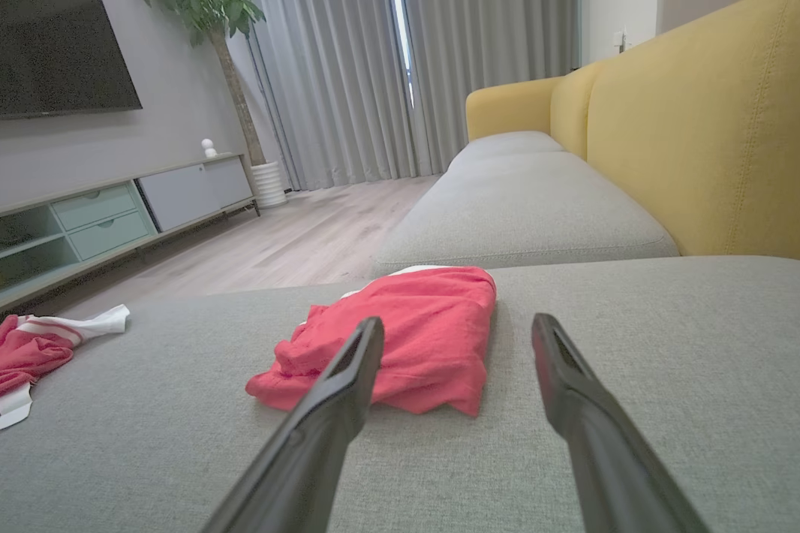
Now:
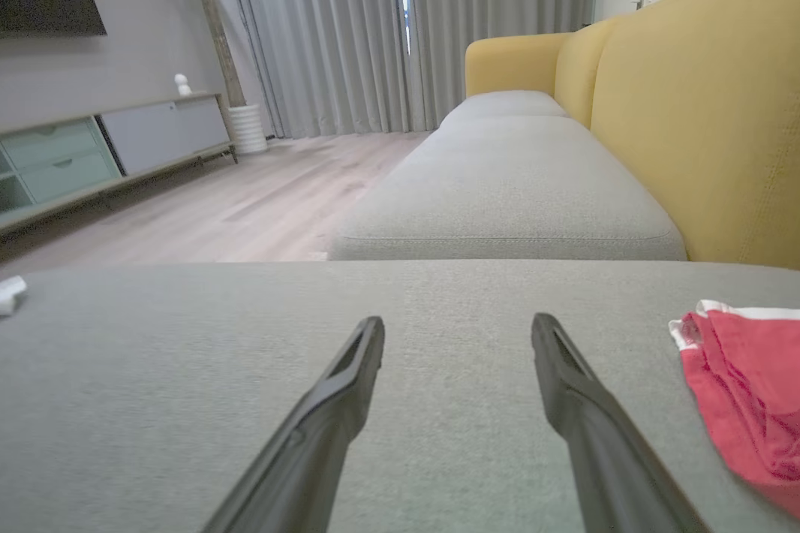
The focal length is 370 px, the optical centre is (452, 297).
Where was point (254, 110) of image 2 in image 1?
[273, 167]
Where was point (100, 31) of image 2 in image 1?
[138, 106]
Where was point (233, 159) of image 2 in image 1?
[255, 212]
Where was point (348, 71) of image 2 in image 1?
[358, 126]
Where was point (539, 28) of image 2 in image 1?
[531, 75]
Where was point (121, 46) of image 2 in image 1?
[155, 118]
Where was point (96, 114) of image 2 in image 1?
[135, 178]
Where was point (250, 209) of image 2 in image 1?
[277, 255]
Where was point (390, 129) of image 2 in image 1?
[399, 176]
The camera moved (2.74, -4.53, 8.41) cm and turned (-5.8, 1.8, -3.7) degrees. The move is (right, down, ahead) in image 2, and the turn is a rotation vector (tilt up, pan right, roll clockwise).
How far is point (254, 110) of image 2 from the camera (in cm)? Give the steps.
In image 1: (273, 167)
Lens distortion: small
Without the rotation = (273, 167) rotated by (5.8, -1.8, 3.7) degrees = (261, 108)
Parallax in x = 261 - 254 = 7 px, too small to triangulate
Depth ≈ 287.2 cm
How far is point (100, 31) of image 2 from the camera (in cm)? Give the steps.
In image 1: (138, 106)
Lens distortion: too large to triangulate
Depth ≈ 194.9 cm
